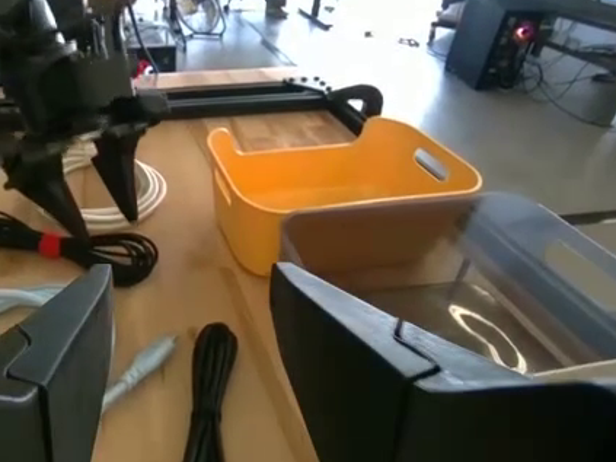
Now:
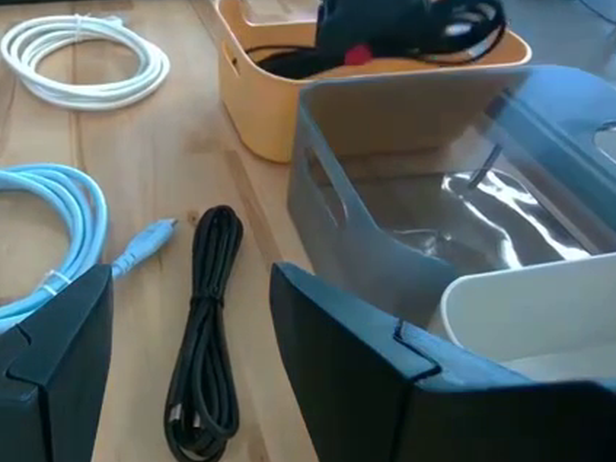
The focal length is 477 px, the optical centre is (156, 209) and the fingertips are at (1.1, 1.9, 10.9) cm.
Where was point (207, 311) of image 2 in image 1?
[206, 426]
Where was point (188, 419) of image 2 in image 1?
out of view
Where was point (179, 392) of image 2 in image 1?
out of view
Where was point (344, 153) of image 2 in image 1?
[326, 270]
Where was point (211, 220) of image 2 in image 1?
[209, 336]
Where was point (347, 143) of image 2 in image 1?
[328, 261]
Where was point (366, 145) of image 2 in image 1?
[345, 261]
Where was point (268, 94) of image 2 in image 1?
[255, 220]
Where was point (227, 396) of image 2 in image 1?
out of view
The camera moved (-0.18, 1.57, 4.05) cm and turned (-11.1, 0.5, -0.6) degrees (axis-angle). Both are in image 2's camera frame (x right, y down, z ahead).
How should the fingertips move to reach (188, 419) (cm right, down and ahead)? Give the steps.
Match in image 1: out of view, so can't triangulate
Depth ≈ 21.1 cm
Right of the camera = (x - centre x) × depth / focal length = (188 - 156) × 21.1 / 477 = 1.4 cm
Down from the camera = (y - centre y) × depth / focal length = (419 - 209) × 21.1 / 477 = 9.3 cm
Offset = (right, down, depth) - fingertips = (1.4, 9.3, 21.1) - (1.1, 1.9, 10.9) = (0.3, 7.4, 10.2) cm
Between the fingers? no
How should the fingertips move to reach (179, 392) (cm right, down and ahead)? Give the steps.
Match in image 1: out of view, so can't triangulate
Depth ≈ 21.7 cm
Right of the camera = (x - centre x) × depth / focal length = (179 - 156) × 21.7 / 477 = 1.0 cm
Down from the camera = (y - centre y) × depth / focal length = (392 - 209) × 21.7 / 477 = 8.3 cm
Offset = (right, down, depth) - fingertips = (1.0, 8.3, 21.7) - (1.1, 1.9, 10.9) = (-0.1, 6.4, 10.8) cm
Between the fingers? no
